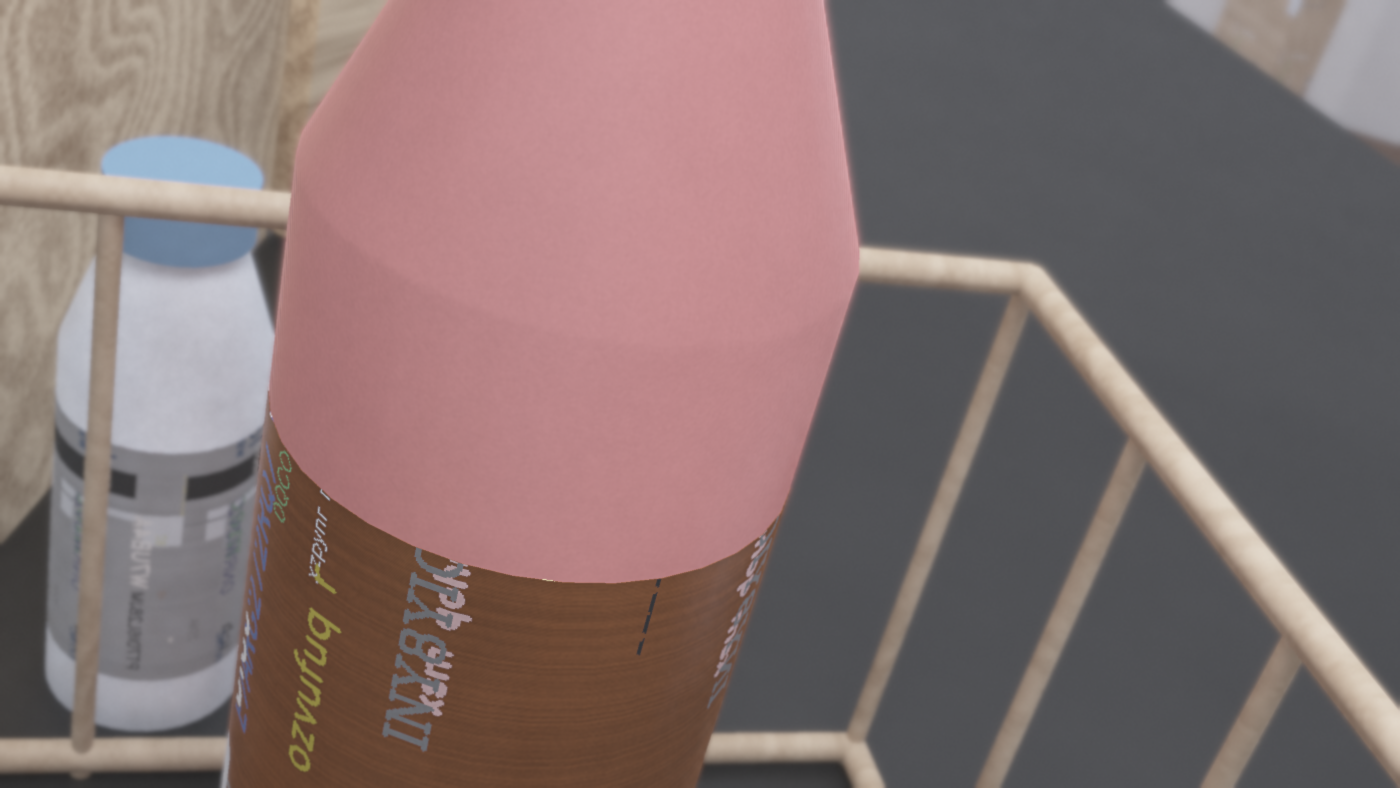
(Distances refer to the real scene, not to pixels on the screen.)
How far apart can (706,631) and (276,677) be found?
0.061m

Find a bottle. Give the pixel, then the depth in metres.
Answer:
[165,452], 0.334 metres

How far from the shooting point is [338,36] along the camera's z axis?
1.771 ft

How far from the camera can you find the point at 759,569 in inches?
9.36

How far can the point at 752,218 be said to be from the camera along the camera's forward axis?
197 millimetres

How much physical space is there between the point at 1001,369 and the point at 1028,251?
1.205 ft

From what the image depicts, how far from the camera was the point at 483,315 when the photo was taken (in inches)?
7.54

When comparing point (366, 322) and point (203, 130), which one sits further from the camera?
point (203, 130)

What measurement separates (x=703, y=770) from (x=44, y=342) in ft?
0.626

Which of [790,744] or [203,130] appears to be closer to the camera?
[790,744]

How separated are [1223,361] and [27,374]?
0.454m

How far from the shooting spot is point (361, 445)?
8.17 inches

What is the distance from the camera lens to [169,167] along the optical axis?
32.4 cm

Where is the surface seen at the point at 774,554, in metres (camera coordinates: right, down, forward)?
(0.022, 0.047, 0.485)

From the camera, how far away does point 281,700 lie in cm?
23.6

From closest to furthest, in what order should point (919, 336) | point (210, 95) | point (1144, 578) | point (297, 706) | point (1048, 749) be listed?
1. point (297, 706)
2. point (1048, 749)
3. point (210, 95)
4. point (1144, 578)
5. point (919, 336)

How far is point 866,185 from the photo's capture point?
73.1 cm

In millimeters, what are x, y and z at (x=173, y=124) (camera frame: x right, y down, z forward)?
(-143, -73, 454)
